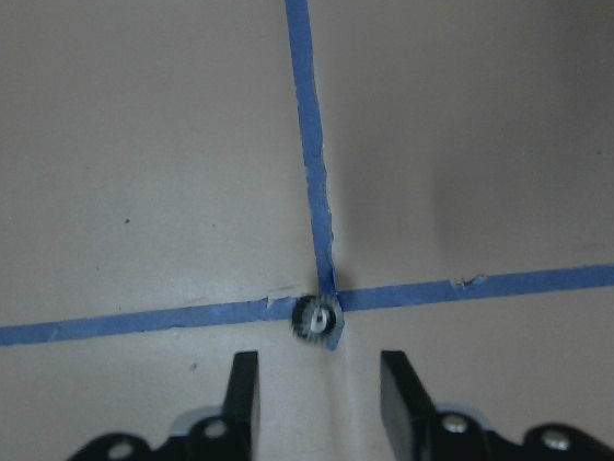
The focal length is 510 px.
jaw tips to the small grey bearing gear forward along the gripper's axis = 0.079 metres
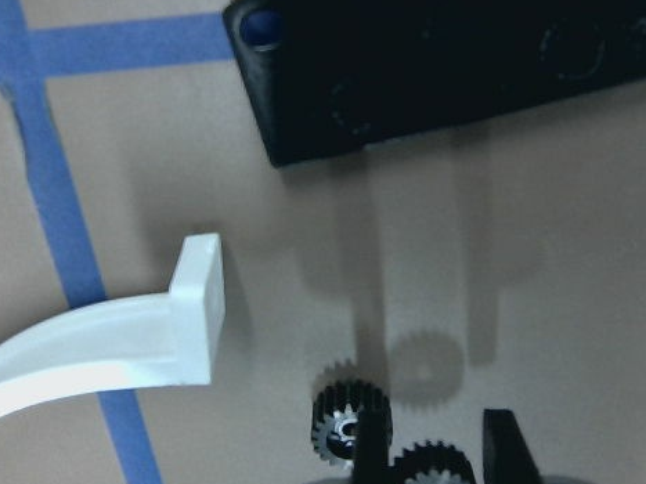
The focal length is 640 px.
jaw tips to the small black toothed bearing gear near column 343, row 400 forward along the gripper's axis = 0.010 metres
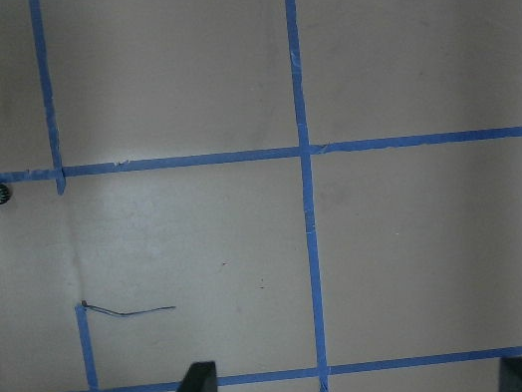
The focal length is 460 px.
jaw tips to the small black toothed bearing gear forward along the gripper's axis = 0.304 metres
